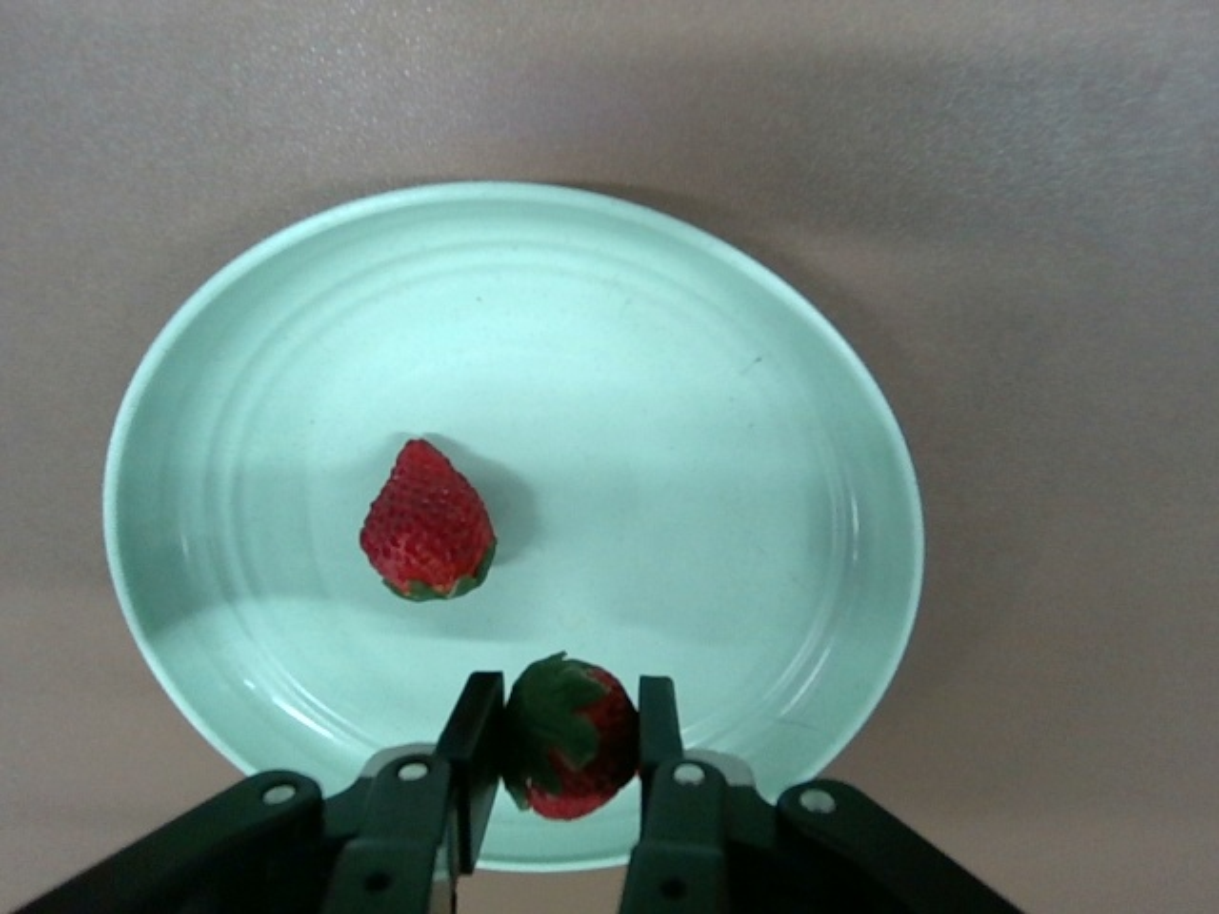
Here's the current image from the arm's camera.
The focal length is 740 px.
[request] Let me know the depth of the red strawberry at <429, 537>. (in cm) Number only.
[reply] 17
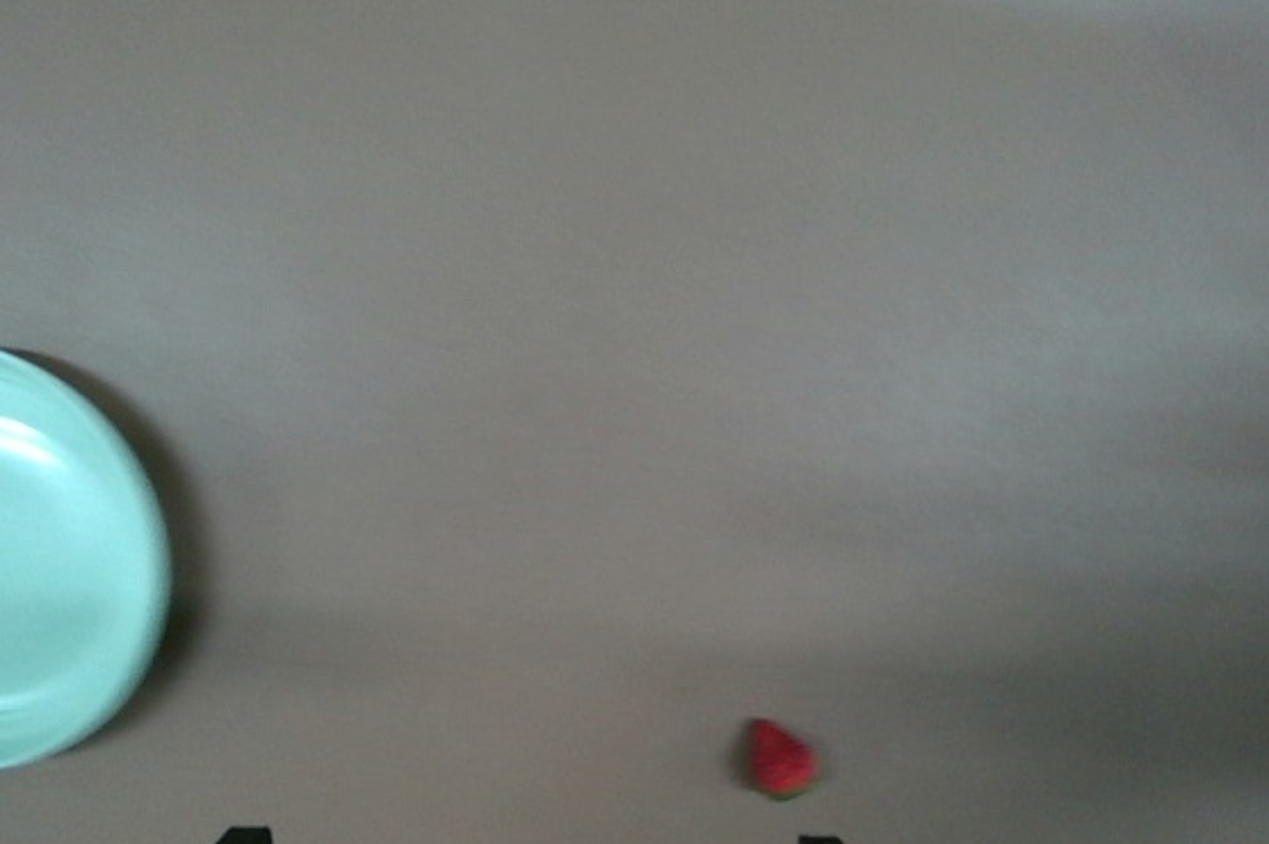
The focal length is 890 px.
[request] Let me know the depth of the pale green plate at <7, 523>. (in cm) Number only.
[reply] 41
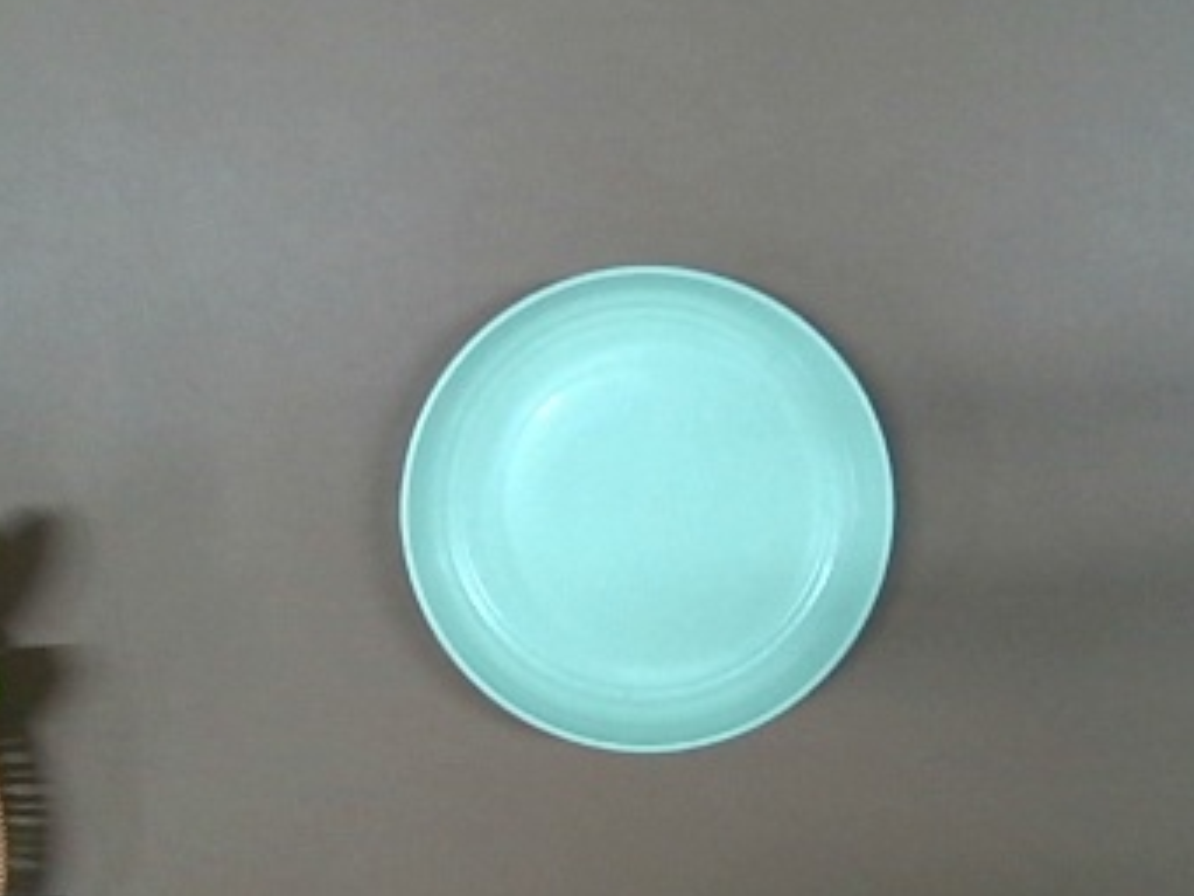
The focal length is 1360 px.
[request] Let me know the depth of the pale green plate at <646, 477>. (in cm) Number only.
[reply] 57
